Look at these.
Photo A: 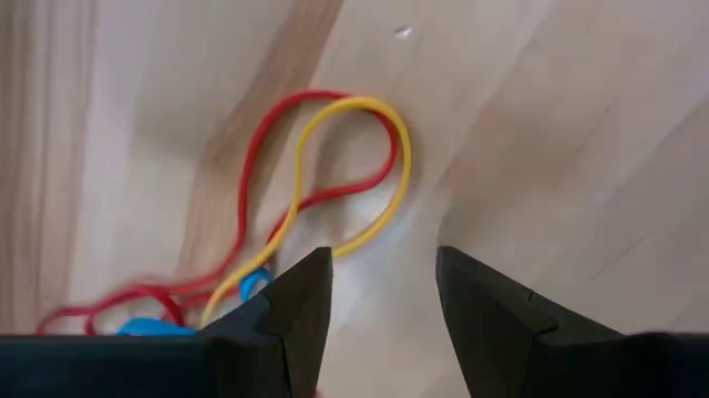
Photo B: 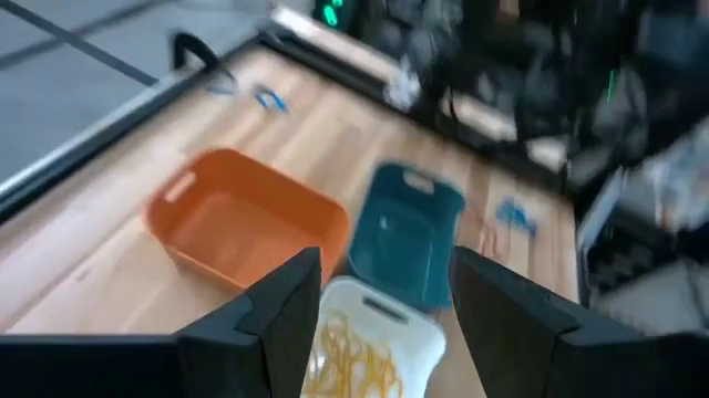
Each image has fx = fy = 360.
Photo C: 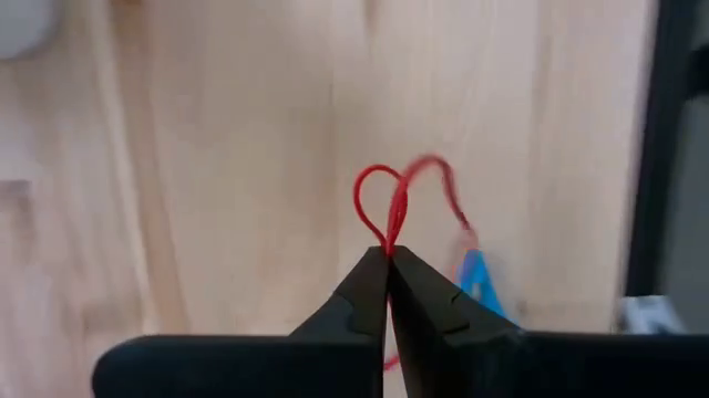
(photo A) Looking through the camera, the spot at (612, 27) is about eighty millimetres away.
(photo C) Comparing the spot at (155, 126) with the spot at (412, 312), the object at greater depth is the spot at (155, 126).
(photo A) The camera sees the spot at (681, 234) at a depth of ninety-nine millimetres.
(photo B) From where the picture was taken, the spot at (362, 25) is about two thousand two hundred nineteen millimetres away.
